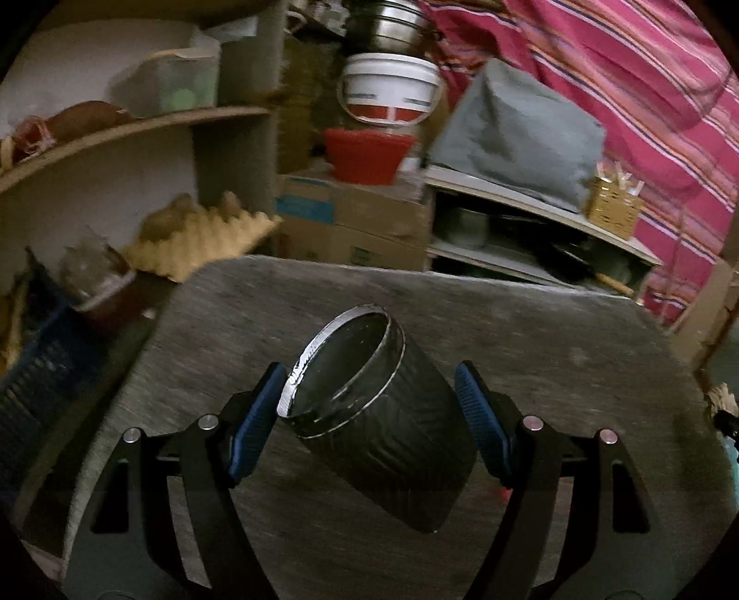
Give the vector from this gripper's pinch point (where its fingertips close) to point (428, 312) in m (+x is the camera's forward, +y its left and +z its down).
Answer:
(0.156, -0.060, -0.017)

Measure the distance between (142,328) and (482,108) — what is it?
0.943m

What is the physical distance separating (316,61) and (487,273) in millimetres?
848

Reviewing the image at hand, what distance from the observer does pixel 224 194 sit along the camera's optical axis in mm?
558

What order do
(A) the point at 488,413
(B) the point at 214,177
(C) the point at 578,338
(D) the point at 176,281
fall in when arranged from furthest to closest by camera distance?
1. (B) the point at 214,177
2. (D) the point at 176,281
3. (C) the point at 578,338
4. (A) the point at 488,413

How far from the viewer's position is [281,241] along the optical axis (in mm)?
699

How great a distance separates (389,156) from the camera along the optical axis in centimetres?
61.6

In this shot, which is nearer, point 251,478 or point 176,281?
point 251,478

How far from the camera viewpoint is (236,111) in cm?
40.9

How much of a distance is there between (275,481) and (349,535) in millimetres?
57

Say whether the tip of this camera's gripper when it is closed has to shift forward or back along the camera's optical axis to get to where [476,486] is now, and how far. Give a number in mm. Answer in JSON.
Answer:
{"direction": "forward", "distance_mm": 21}

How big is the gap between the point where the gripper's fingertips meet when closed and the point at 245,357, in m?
0.139

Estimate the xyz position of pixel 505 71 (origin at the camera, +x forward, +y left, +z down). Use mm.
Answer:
(551, -383, -631)

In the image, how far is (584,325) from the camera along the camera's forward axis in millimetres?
299

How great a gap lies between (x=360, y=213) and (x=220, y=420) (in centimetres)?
57.5

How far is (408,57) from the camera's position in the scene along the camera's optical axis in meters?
0.599

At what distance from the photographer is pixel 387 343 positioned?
10.1 cm

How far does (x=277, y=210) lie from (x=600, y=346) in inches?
27.61

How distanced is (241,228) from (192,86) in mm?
332

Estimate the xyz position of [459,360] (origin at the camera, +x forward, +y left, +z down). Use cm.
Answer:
(24.5, -8.1, 5.9)

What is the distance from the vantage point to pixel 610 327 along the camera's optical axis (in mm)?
300

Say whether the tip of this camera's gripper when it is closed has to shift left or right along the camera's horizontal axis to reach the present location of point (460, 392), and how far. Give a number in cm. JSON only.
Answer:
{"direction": "right", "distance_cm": 3.7}

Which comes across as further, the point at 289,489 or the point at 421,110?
the point at 421,110

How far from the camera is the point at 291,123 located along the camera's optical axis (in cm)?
64.8

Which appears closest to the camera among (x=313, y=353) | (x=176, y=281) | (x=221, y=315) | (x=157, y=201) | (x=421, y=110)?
(x=313, y=353)

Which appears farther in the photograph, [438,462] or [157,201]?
[157,201]

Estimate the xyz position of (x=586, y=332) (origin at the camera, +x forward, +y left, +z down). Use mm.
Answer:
(289, -281, 49)
